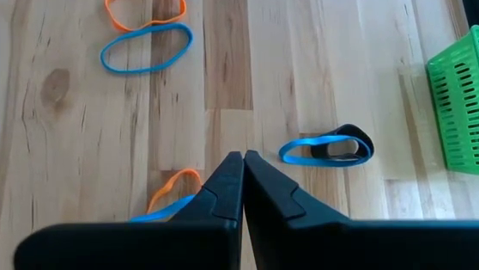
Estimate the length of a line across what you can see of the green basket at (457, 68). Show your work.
Actual size ≈ 13.2 cm
Edges: (457, 41), (457, 170)
Apparent size = 170 - 41 = 129 px
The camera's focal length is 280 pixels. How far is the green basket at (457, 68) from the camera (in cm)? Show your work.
Depth = focal length × actual size / apparent size = 280 × 13.2 / 129 = 28.7 cm
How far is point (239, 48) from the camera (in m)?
0.250
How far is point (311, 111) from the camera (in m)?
0.259
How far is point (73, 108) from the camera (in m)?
0.197
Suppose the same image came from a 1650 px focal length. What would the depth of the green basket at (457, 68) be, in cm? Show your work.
Depth = focal length × actual size / apparent size = 1650 × 13.2 / 129 = 168.8 cm
